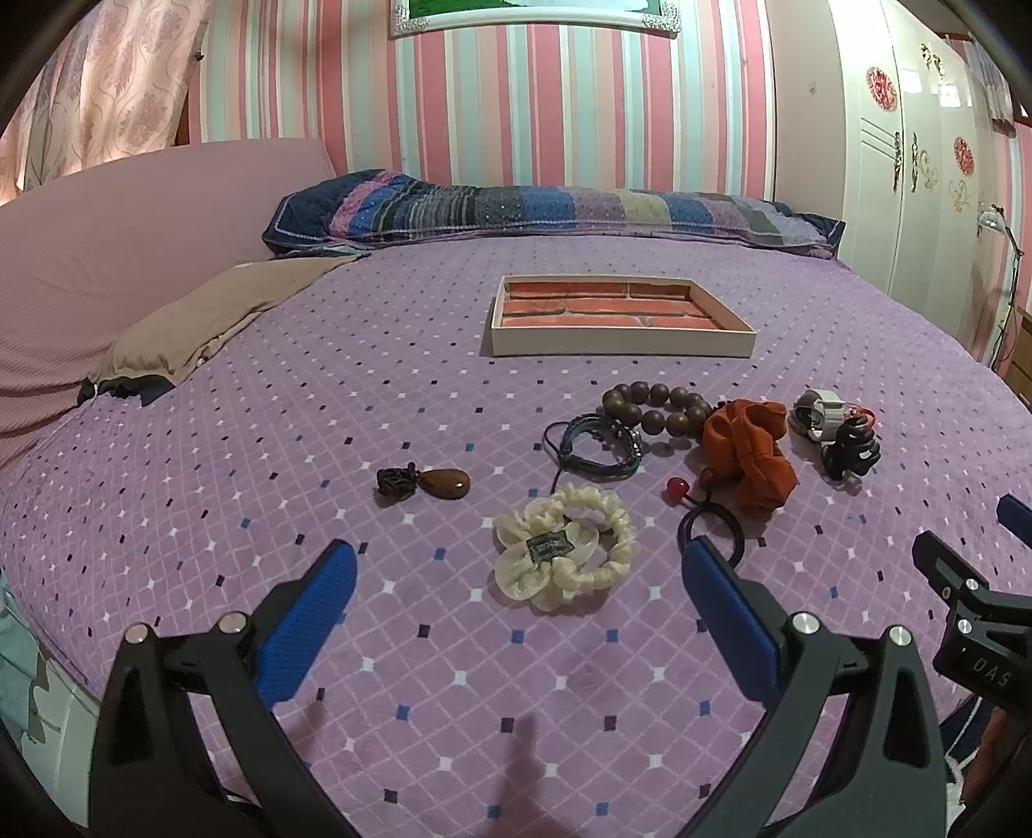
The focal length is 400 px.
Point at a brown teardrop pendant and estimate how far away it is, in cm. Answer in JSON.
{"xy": [449, 484], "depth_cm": 27.2}
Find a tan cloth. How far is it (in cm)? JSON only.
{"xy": [249, 289], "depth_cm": 74.2}
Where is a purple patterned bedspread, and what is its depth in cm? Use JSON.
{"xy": [600, 720], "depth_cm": 15.4}
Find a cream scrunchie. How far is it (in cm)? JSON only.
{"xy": [553, 583], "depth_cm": 20.7}
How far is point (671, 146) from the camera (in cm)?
145.8
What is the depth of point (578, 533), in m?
0.236
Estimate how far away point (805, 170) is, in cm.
116.7
